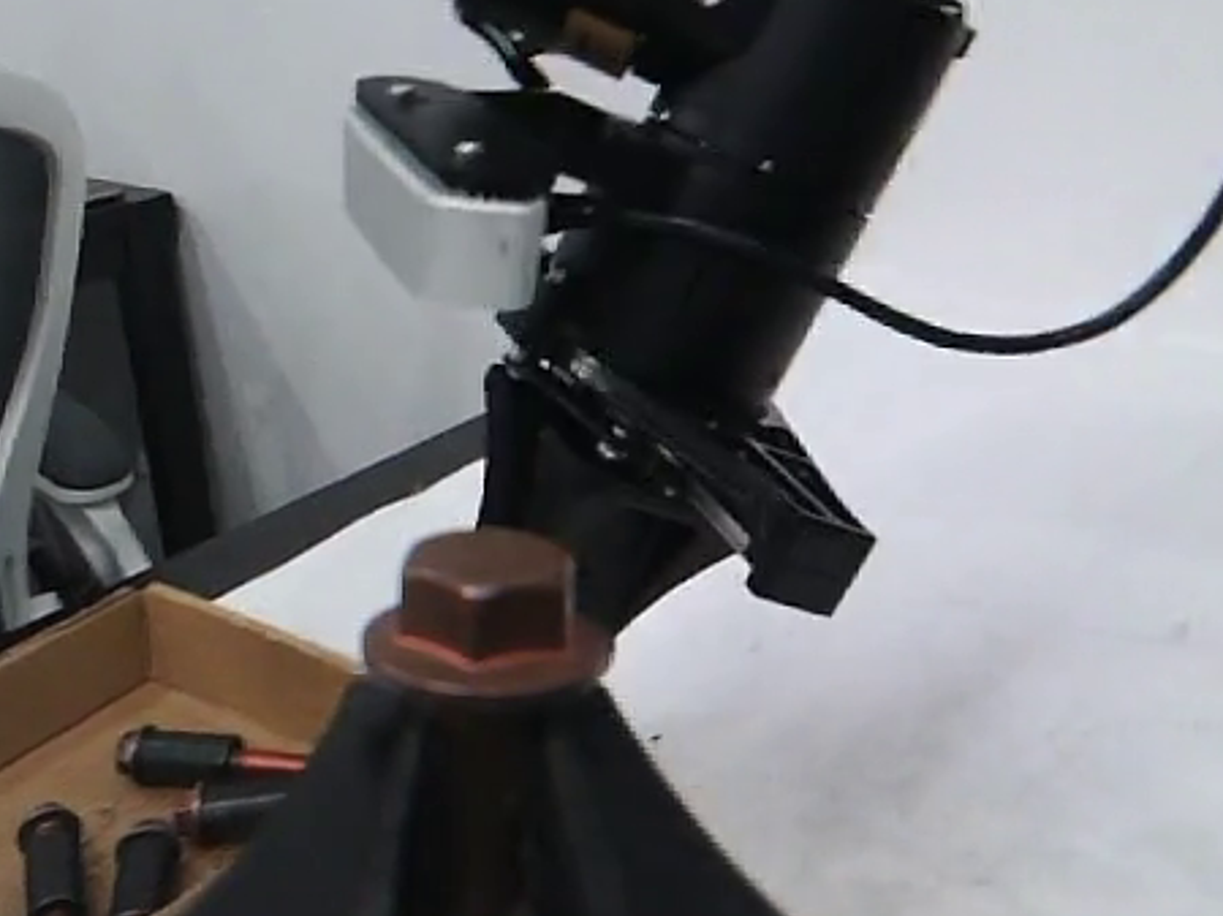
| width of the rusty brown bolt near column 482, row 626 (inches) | 0.6 |
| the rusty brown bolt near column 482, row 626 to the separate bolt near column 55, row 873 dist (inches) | 14.2 |
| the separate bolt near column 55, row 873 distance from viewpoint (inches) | 16.4 |
